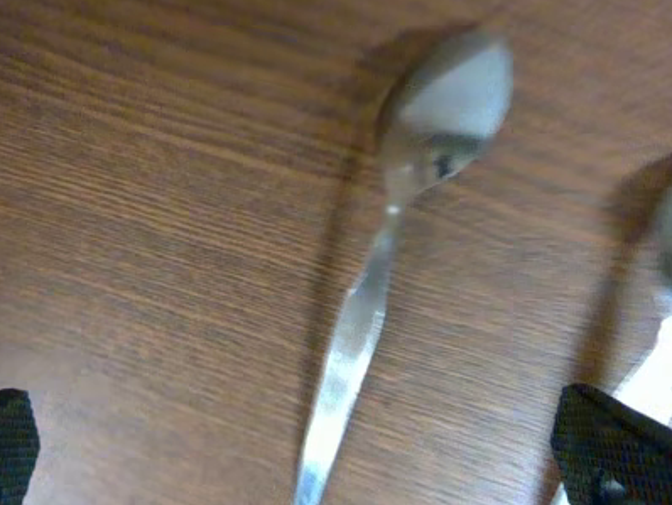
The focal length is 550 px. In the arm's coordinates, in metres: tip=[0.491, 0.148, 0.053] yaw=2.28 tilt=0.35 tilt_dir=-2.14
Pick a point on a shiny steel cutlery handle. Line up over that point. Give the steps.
Shiny steel cutlery handle: at (355, 336)
Spot straight below the gripper: (316, 321)
Gap right in the picture ~ 0.010 m
Gap up in the picture ~ -0.003 m
Picture right, in the arm's axes = (cos(yaw), sin(yaw)) = (cos(2.28), sin(2.28)) = (-0.651, 0.759)
Picture up, in the arm's axes = (-sin(yaw), cos(yaw)) = (-0.759, -0.651)
Move = gap right * picture right + gap up * picture up = 0.010 * (-0.651, 0.759) + (-0.003) * (-0.759, -0.651) = (-0.004, 0.010) m
New position = tip + move = (0.491, 0.148) + (-0.004, 0.010) = (0.487, 0.158) m
Length of the move = sqrt((-0.004)**2 + 0.010**2) = 0.011 m
Lined up already (within 0.02 m)? 0.011 < 0.02, so yes
